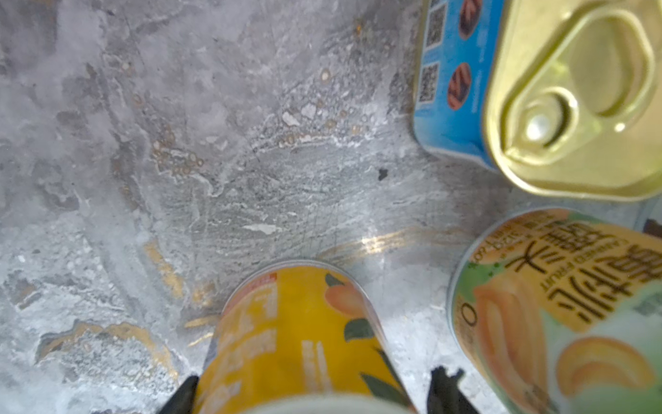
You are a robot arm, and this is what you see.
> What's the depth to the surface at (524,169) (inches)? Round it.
Around 3 in
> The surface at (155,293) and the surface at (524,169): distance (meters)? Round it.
Around 0.12 m
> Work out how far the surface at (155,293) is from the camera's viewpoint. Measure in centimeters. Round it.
Around 12 cm
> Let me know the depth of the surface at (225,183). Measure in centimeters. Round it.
Around 11 cm
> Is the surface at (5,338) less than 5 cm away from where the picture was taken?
No
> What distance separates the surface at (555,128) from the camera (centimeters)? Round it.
Around 7 cm
